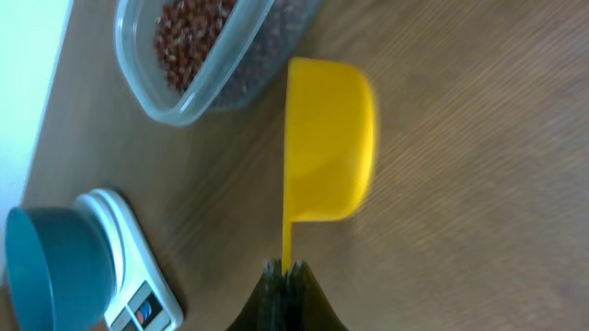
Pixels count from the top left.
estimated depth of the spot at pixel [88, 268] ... 311 mm
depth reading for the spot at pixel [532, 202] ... 147 mm
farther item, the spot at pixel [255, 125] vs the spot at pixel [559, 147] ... the spot at pixel [255, 125]
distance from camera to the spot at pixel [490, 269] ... 160 mm
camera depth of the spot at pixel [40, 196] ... 612 mm
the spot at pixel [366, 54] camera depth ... 190 mm
